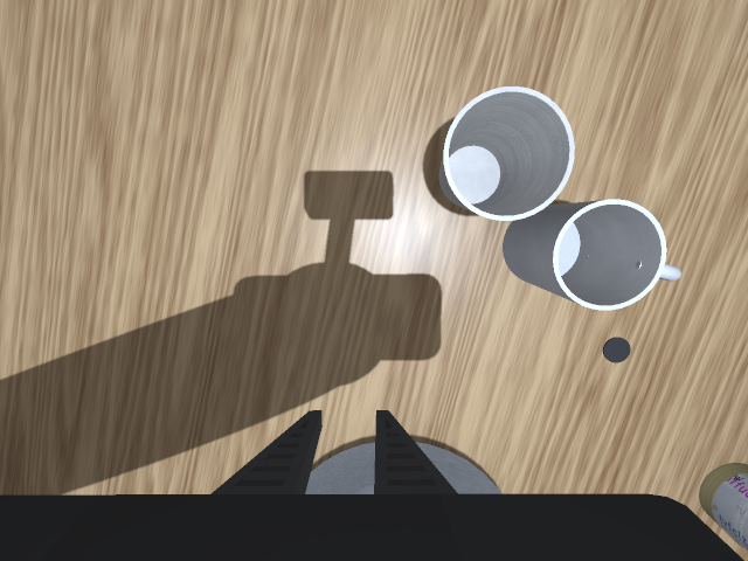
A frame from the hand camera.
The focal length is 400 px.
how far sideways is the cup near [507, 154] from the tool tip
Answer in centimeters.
11.2 right

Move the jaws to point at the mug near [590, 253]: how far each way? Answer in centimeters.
18.5 right; 4.3 up

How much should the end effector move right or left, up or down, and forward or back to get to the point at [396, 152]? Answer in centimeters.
2.5 right; 12.8 up; 22.0 forward

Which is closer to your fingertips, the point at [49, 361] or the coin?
coin

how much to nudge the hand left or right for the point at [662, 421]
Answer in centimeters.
27.5 right

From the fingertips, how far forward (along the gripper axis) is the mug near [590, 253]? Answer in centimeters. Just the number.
19.4

